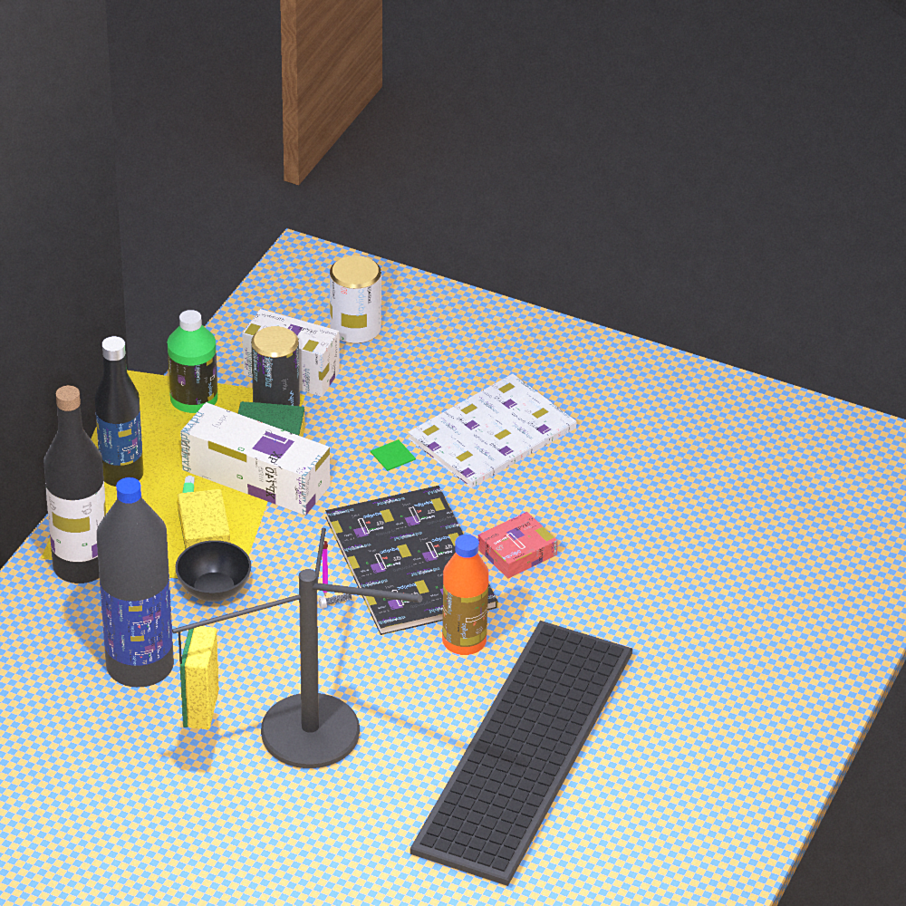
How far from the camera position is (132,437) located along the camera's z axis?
14.810 ft

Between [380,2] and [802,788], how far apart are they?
8.637ft

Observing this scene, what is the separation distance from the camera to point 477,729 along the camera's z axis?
13.839ft

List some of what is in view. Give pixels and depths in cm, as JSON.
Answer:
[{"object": "box", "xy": [517, 544], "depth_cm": 445.2}]

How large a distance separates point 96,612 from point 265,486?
30.7 centimetres

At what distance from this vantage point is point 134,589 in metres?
4.165

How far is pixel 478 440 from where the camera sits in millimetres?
4632

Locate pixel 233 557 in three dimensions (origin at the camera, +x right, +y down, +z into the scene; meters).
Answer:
(-0.293, 0.139, 4.430)

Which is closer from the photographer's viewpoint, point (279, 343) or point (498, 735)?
point (498, 735)

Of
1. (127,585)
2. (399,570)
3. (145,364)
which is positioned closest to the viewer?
(127,585)

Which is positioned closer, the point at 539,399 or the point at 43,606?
the point at 43,606

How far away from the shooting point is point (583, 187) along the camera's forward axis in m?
6.308

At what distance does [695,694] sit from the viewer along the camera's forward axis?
4289 mm

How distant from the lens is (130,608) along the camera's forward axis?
4187mm

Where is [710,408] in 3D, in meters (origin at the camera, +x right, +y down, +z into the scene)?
(0.365, -0.064, 4.712)

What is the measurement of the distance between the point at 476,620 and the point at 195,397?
611 mm

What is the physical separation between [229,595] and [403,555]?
24.7 centimetres

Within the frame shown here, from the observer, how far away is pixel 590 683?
428.1 centimetres
